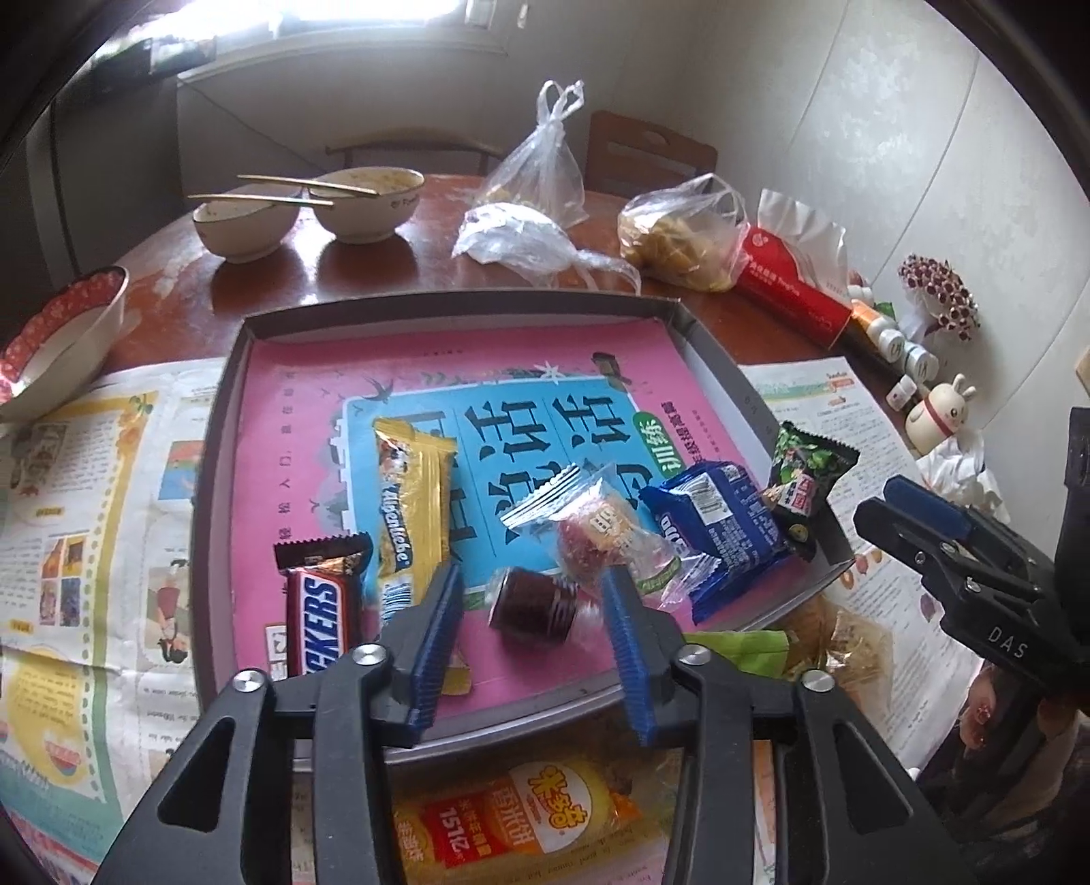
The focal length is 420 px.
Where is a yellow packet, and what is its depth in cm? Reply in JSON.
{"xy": [414, 462], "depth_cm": 16.6}
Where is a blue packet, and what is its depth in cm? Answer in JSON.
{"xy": [709, 508], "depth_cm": 18.4}
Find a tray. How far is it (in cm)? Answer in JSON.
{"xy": [736, 404], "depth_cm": 25.9}
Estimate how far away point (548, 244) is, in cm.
30.4
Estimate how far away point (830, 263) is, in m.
0.381
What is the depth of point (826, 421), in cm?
32.5
